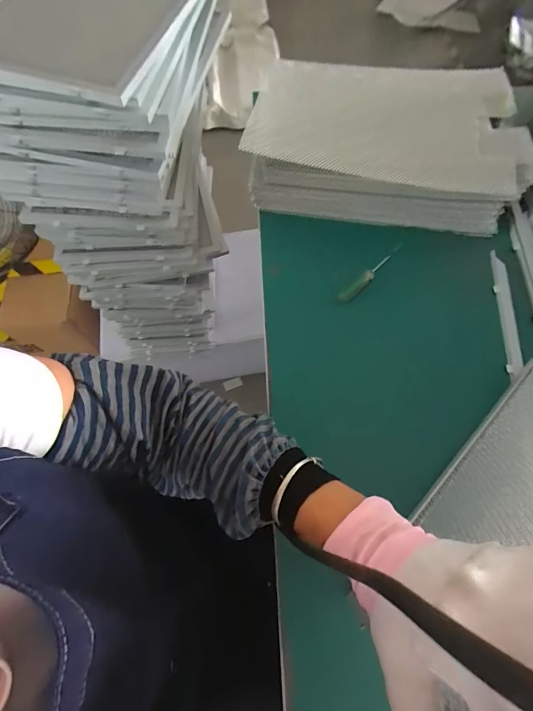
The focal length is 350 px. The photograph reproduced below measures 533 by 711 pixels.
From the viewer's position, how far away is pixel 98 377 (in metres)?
0.253

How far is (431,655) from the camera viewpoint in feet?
0.510

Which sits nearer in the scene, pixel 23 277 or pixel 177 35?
pixel 177 35

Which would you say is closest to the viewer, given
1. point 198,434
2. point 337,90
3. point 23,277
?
point 198,434

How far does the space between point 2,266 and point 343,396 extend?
1.145m

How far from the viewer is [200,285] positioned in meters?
0.664

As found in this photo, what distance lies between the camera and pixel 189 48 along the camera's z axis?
401 mm

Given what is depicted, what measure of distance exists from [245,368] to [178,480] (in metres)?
0.706

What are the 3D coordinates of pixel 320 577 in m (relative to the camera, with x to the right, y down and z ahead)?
(0.052, 0.217, 0.346)

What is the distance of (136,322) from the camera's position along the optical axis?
825mm

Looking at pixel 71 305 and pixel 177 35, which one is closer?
pixel 177 35

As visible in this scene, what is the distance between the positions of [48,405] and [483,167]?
20.89 inches

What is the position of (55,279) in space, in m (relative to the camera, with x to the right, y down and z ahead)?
(-0.705, -0.253, 1.183)

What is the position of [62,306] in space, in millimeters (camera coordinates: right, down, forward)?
(-729, -175, 1266)

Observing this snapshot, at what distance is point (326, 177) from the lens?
18.69 inches

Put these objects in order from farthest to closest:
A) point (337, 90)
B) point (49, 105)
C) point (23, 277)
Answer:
point (23, 277) → point (337, 90) → point (49, 105)

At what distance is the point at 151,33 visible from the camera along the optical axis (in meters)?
0.323

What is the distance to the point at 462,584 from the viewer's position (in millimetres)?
163

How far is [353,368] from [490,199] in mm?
294

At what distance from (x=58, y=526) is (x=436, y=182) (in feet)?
1.777

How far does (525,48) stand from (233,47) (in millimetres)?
1583

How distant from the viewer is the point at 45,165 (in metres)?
0.429

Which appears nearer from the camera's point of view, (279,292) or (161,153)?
(161,153)
